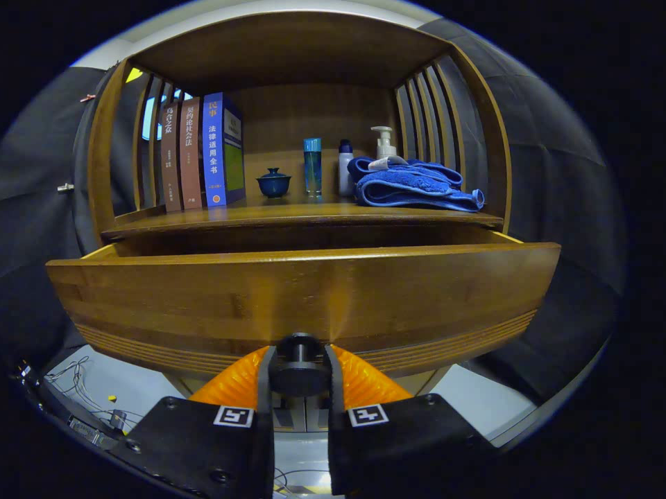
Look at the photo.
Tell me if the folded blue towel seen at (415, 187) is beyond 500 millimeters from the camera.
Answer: no
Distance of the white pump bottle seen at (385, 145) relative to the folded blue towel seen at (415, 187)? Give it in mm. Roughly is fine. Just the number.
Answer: 256
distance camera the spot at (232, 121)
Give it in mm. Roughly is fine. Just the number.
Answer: 381
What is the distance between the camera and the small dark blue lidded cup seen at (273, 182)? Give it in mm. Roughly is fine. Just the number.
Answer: 443
